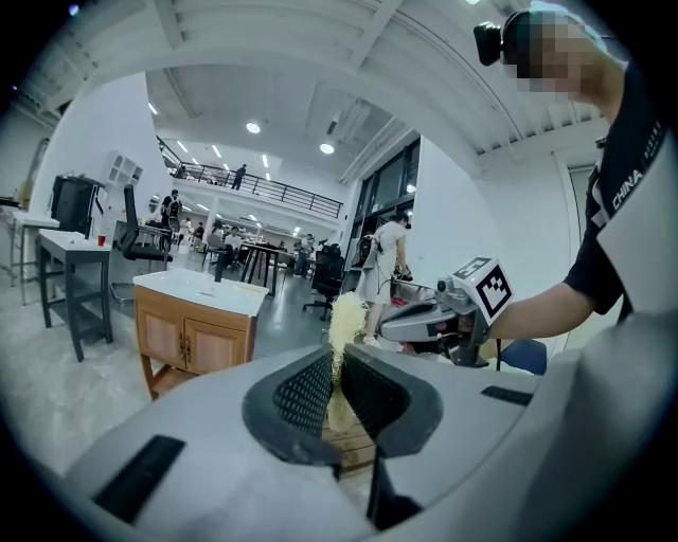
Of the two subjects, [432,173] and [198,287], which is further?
[432,173]

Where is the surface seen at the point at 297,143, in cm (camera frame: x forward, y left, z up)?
(492.4, 148.8, 460.7)

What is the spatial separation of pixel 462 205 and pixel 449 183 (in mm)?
520

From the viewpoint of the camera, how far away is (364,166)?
5.403 m

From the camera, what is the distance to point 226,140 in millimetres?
4238

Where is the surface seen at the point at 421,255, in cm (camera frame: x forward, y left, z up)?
(250.7, -140.5, 21.0)

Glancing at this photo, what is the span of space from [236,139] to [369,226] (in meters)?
5.917

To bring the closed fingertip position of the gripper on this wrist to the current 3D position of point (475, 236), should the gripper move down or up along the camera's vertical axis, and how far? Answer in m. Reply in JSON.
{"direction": "up", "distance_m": 0.467}

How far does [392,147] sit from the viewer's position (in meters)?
4.002

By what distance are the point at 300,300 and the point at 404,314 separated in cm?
273.3

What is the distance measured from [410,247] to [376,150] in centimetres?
401.6

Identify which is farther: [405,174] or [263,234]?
[263,234]

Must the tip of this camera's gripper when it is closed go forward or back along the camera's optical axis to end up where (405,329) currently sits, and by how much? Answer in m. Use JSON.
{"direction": "forward", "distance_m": 0.081}

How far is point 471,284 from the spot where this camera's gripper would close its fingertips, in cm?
16.3

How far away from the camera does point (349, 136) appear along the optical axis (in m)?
4.410

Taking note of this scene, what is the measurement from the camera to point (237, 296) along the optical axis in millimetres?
738

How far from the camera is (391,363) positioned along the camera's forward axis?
7.3 cm

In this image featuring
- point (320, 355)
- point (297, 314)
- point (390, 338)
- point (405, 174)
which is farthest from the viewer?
point (405, 174)

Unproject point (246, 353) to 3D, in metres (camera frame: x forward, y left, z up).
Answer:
(0.597, 0.400, -0.374)

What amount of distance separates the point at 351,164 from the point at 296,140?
7.412 feet

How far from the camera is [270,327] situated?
1.620 metres

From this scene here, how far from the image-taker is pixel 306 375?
0.239ft

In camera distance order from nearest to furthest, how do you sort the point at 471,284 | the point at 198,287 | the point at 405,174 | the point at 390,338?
the point at 471,284 < the point at 390,338 < the point at 198,287 < the point at 405,174

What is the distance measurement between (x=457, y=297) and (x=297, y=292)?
10.458 feet

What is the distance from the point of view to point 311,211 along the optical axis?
21.592ft

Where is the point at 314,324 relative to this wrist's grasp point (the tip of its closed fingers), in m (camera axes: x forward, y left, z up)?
(1.878, 0.312, -0.678)

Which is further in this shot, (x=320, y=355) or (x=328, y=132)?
(x=328, y=132)
